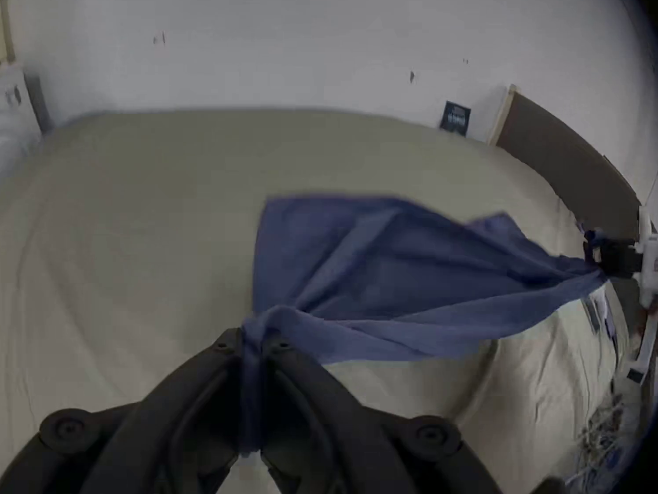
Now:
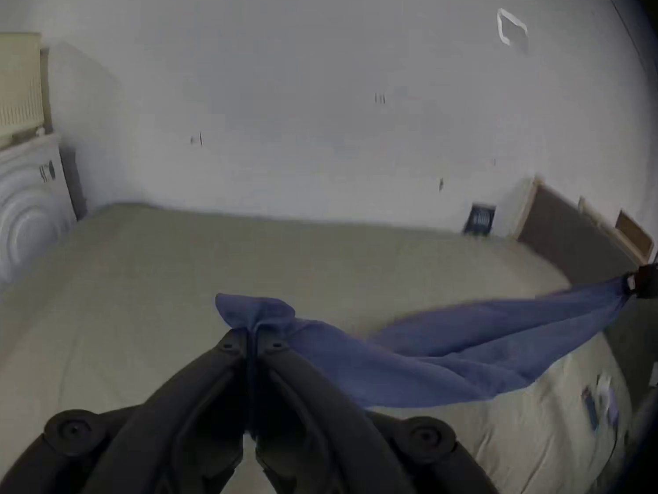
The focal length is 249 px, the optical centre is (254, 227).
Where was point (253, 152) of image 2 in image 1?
[216, 43]
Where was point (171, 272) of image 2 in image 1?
[135, 147]
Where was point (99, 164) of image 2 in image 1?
[64, 81]
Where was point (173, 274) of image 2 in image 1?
[137, 148]
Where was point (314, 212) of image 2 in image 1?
[281, 100]
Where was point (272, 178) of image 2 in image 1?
[237, 68]
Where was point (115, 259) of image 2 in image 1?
[80, 149]
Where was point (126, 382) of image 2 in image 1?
[82, 236]
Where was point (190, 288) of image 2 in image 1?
[153, 154]
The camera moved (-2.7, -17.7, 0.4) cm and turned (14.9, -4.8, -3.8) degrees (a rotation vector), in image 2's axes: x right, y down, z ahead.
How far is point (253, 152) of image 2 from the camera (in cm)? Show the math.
Same point in image 1: (216, 43)
Lens distortion: too large to triangulate
Estimated depth ~ 86.4 cm
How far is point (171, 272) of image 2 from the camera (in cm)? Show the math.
Same point in image 1: (135, 147)
Lens distortion: too large to triangulate
Estimated depth ~ 60.4 cm
